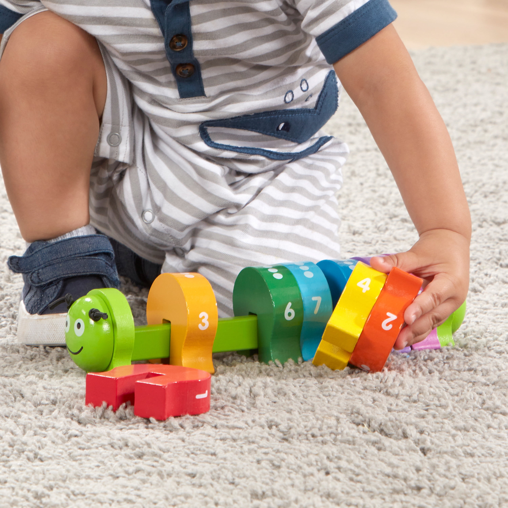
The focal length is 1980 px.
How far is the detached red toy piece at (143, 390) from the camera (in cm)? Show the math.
Edge pixels: (85, 389), (210, 393)
Actual span ≈ 8.6 cm
Span in pixels = sqrt((210 - 85)^2 + (393 - 389)^2) = 125 px
Depth = focal length * actual span / span in pixels = 1980 * 8.6 / 125 = 136.2 cm
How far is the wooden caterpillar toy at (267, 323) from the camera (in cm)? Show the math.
Edge pixels: (67, 351), (421, 280)
Actual span ≈ 26.1 cm
Span in pixels = sqrt((421 - 67)^2 + (351 - 280)^2) = 361 px
Depth = focal length * actual span / span in pixels = 1980 * 26.1 / 361 = 143.2 cm
